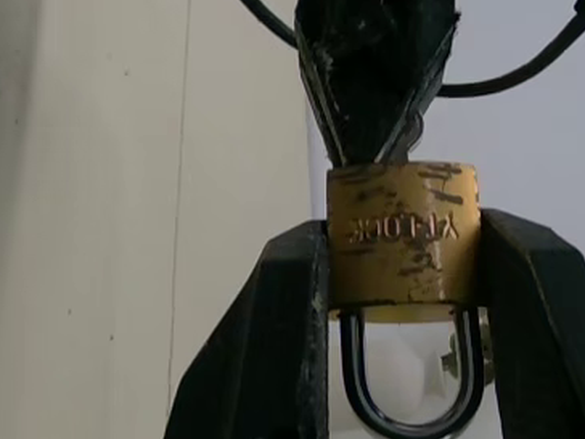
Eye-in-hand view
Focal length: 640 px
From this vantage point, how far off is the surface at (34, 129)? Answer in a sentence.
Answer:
It's roughly 265 millimetres from the lens.
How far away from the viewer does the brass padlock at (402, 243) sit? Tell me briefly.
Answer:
About 92 millimetres.
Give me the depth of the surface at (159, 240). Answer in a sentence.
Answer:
I'd say 349 millimetres.
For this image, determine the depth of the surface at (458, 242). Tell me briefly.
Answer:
Looks like 92 millimetres.
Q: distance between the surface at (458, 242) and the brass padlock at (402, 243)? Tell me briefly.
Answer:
Looks like 8 millimetres.
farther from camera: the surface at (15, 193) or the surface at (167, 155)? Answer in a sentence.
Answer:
It's the surface at (167, 155).
